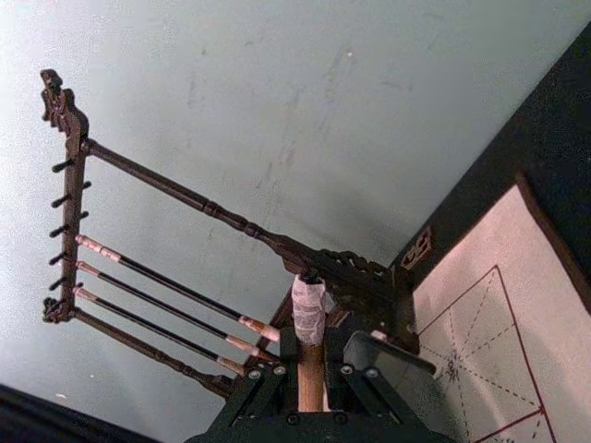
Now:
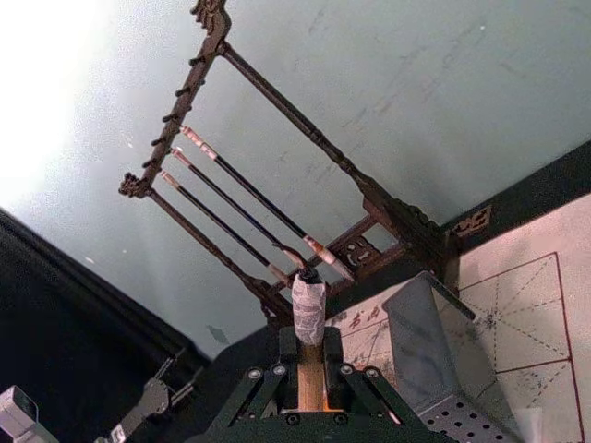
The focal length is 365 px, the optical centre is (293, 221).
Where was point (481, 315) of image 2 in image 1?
[442, 363]
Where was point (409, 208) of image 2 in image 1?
[339, 255]
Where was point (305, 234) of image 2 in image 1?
[239, 316]
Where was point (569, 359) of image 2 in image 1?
[541, 410]
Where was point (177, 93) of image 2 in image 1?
[54, 204]
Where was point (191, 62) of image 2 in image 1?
[55, 168]
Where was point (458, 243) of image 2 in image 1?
[408, 277]
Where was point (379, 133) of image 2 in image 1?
[294, 184]
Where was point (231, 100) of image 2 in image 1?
[140, 192]
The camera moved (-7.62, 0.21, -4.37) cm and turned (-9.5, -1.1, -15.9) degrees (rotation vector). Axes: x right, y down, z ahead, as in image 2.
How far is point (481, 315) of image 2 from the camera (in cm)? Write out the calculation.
Same point in image 1: (442, 363)
Lens distortion: small
With the camera's turn undone = (442, 363) rotated by (9.5, 1.1, 15.9) degrees = (407, 332)
Shift in x = 407 − 481 = -74 px
Pixels from centre = 407 − 293 = 114 px
Depth = (focal length × move right − pixels from centre × move ahead) / shift = (365 × (-7.62) − 114 × (-4.37)) / (-74) = (-2781.3 − (-498.18)) / (-74) = -2283.12 / (-74) = 30.9 cm
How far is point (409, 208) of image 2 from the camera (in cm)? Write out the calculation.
Same point in image 1: (339, 255)
Lens distortion: small
With the camera's turn undone = (339, 255) rotated by (9.5, 1.1, 15.9) degrees = (343, 207)
Shift in x = 343 − 409 = -66 px
Pixels from centre = 343 − 293 = 50 px
Depth = (focal length × move right − pixels from centre × move ahead) / shift = (365 × (-7.62) − 50 × (-4.37)) / (-66) = (-2781.3 − (-218.5)) / (-66) = -2562.8 / (-66) = 38.8 cm
